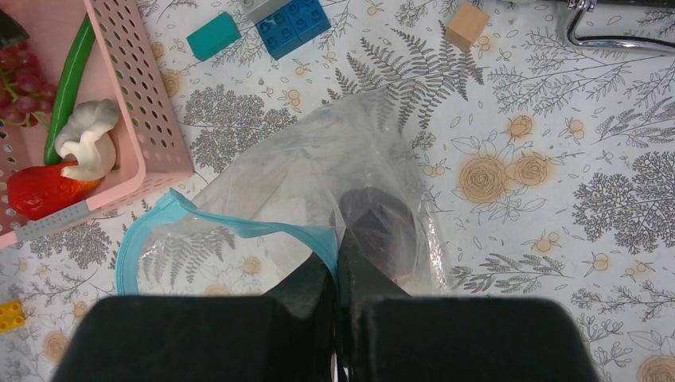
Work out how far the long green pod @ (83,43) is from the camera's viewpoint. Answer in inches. Approximately 14.4 in.
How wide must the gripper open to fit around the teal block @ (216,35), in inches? Approximately 1.1 in.
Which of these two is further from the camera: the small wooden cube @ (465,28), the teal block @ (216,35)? The teal block.
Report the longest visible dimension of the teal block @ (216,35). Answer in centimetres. Approximately 5.1 cm.
